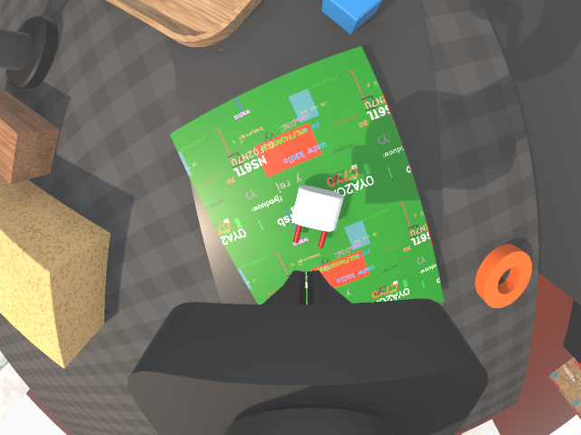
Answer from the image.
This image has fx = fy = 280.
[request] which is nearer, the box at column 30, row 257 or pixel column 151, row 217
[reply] the box at column 30, row 257
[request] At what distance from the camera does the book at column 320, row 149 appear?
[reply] ~20 centimetres
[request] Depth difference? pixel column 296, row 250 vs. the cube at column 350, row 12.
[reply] ~7 centimetres
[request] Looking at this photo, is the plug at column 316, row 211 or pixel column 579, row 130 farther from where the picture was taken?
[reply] pixel column 579, row 130
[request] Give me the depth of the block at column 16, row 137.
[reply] ~16 centimetres
